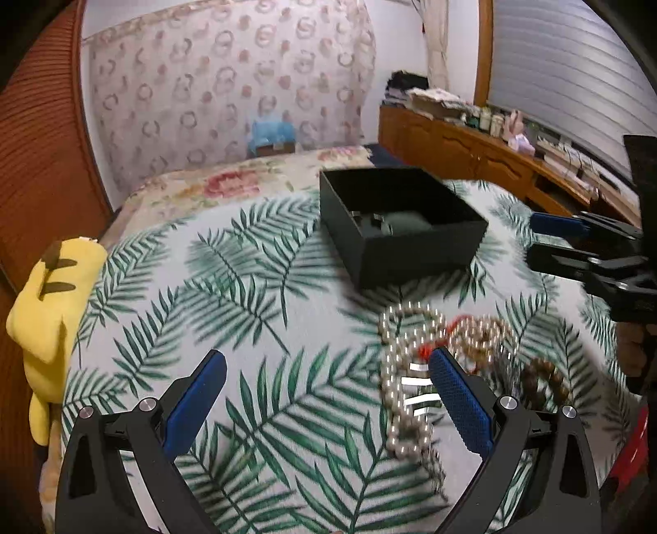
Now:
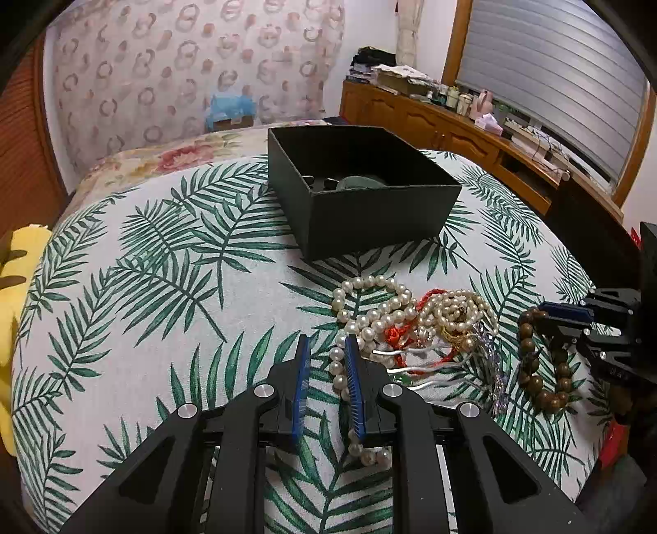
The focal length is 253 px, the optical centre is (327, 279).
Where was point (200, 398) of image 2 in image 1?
[266, 400]
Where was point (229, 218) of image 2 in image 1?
[288, 250]
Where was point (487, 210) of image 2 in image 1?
[516, 240]
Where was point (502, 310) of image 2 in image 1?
[523, 332]
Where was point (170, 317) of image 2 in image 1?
[239, 333]
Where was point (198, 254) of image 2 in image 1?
[262, 281]
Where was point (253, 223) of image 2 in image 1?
[309, 255]
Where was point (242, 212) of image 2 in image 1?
[299, 245]
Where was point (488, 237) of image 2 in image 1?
[515, 265]
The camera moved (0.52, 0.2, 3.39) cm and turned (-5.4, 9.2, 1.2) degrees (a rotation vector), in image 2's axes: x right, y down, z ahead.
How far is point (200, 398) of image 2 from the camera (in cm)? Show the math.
In image 1: (266, 400)
Lens distortion: too large to triangulate
Estimated depth ≈ 10.7 cm
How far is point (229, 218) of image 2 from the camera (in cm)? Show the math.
In image 1: (288, 250)
Lens distortion: too large to triangulate
Estimated depth ≈ 19.6 cm
